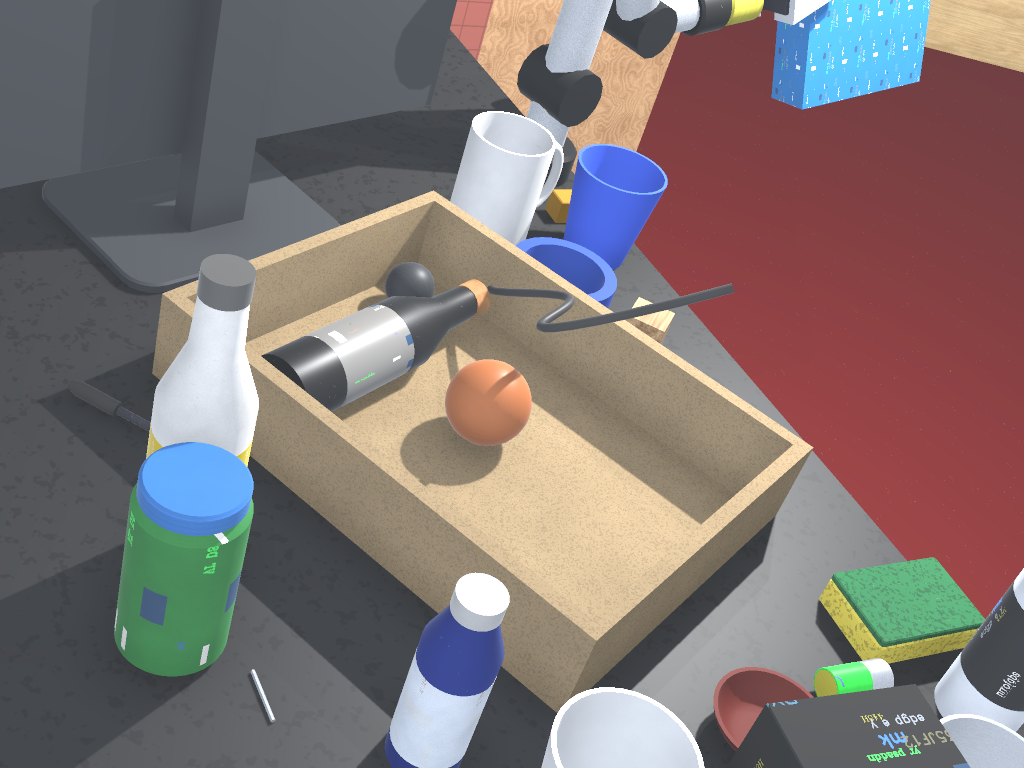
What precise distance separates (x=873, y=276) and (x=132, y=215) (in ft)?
7.07

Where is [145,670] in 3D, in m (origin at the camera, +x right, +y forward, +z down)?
(-0.215, 0.756, 0.168)

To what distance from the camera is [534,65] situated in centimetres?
130.3

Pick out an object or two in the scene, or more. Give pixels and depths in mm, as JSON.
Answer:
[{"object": "monitor", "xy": [198, 107], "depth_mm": 1039}, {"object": "cup", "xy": [608, 207], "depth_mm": 1200}]

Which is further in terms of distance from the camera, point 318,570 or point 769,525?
point 769,525

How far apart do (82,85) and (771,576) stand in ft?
2.09

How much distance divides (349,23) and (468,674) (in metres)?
0.65

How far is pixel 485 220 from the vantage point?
46.88 inches

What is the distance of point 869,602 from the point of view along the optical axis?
0.94 metres

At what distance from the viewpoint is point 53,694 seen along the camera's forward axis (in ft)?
2.41

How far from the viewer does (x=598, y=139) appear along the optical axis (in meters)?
2.68

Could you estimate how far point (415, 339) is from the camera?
100.3 centimetres

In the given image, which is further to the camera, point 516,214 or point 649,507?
point 516,214

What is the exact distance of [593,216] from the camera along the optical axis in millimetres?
1213

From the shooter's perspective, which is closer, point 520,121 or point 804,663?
point 804,663

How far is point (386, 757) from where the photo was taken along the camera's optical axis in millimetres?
763

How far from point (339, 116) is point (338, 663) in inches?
22.40

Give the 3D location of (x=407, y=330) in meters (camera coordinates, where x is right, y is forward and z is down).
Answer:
(-0.081, 0.998, -0.041)
